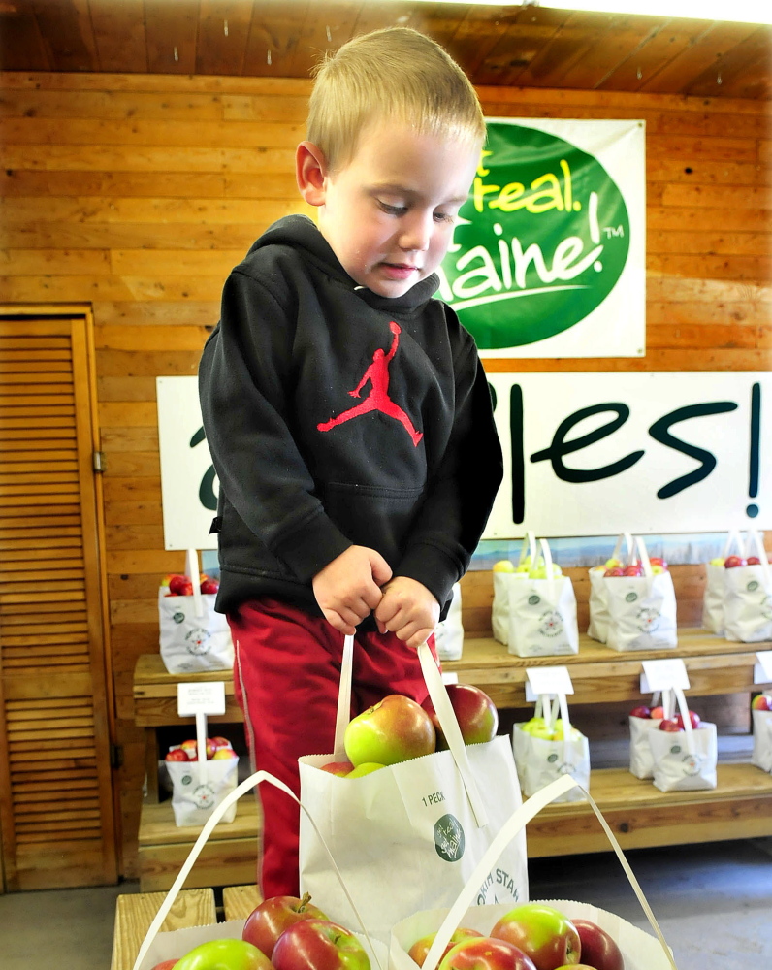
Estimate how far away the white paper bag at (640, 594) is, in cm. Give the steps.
Opposite edges: (636, 536), (643, 649)
Real size ≈ 36.5 cm
Size in pixels = √((643 - 636)² + (649 - 536)²) = 113 px
Focal length ≈ 870 px
Depth = focal length × real size / size in pixels = 870 × 36.5 / 113 = 281.0 cm
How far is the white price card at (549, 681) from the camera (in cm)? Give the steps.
Opposite edges: (525, 687), (573, 687)
Real size ≈ 14.7 cm
Size in pixels = 573 - 525 = 48 px
Depth = focal length × real size / size in pixels = 870 × 14.7 / 48 = 266.4 cm
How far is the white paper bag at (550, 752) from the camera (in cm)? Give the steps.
Opposite edges: (543, 696), (542, 788)
Real size ≈ 28.0 cm
Size in pixels = √((543 - 542)² + (788 - 696)²) = 92 px
Depth = focal length × real size / size in pixels = 870 × 28.0 / 92 = 264.8 cm
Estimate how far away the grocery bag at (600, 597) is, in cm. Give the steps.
Opposite edges: (623, 534), (593, 639)
Real size ≈ 36.7 cm
Size in pixels = √((623 - 593)² + (639 - 534)²) = 109 px
Depth = focal length × real size / size in pixels = 870 × 36.7 / 109 = 292.9 cm
